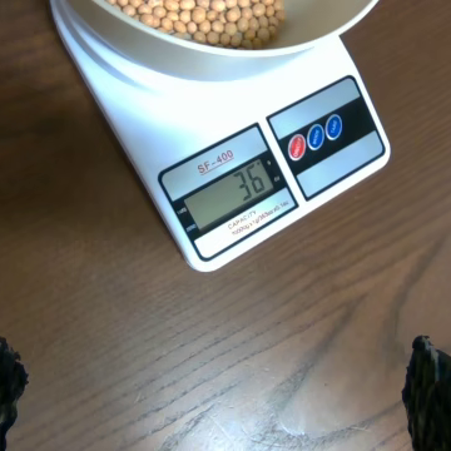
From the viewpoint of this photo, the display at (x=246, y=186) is 9 inches away.
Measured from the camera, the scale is 9 inches away.
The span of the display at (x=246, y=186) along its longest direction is 2 inches.
